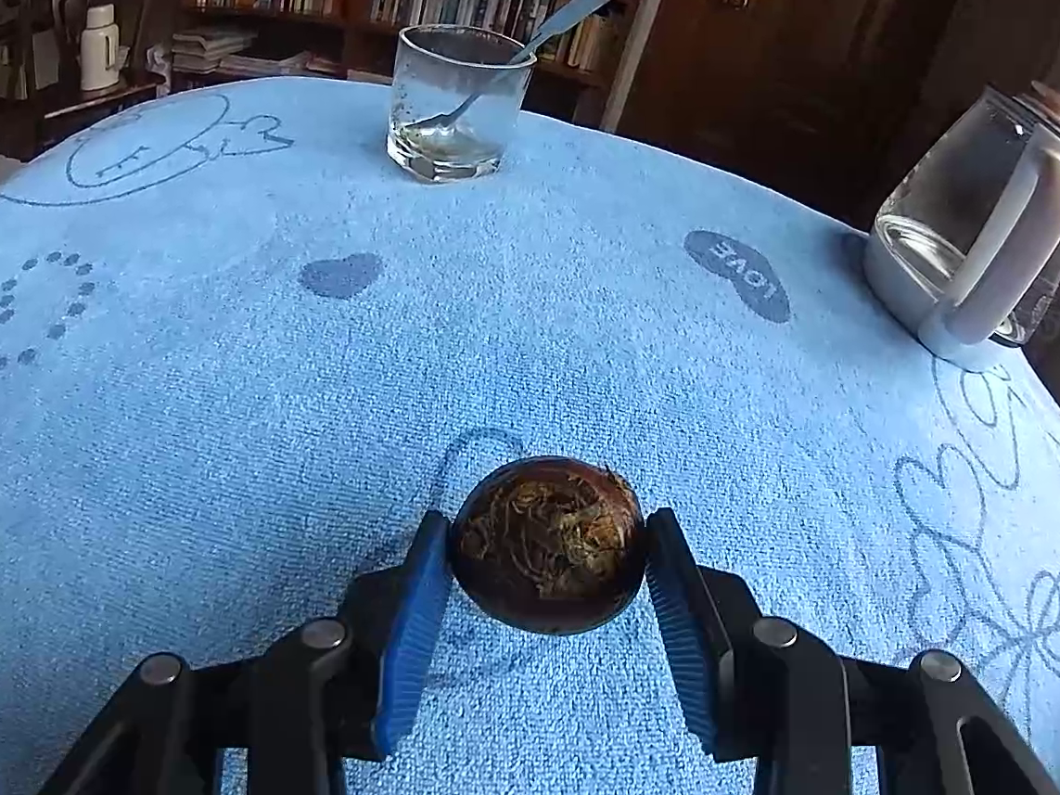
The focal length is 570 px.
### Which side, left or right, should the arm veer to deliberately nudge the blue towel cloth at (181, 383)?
Left

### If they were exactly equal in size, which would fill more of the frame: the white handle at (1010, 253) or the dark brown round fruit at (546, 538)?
The dark brown round fruit

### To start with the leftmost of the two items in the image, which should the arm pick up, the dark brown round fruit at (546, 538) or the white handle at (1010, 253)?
The dark brown round fruit

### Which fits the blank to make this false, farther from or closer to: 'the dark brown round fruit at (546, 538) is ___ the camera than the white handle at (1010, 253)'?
Farther from

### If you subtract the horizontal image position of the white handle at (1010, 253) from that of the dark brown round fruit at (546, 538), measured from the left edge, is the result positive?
No

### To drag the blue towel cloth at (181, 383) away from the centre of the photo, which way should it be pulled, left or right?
Left

